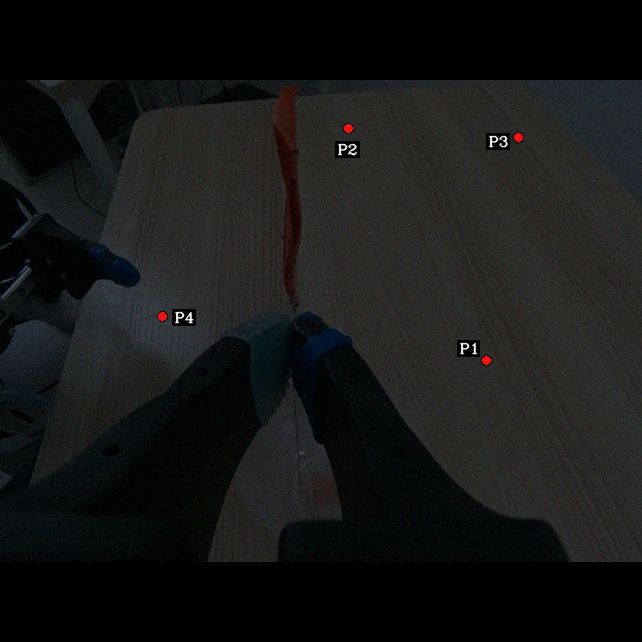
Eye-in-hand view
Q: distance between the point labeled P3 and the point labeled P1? The point labeled P3 and the point labeled P1 sit about 35.7 centimetres from each other.
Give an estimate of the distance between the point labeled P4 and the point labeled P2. From the point labeled P4 to the point labeled P2 it is 36.2 centimetres.
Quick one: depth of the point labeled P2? In camera coordinates, the point labeled P2 has a depth of 53.7 centimetres.
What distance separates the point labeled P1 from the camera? The point labeled P1 sits 32.8 centimetres from the camera.
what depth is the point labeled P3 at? Judging by eye, the point labeled P3 is 51.9 centimetres from the camera.
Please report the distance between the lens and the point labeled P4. The camera sees the point labeled P4 at a depth of 36.0 centimetres.
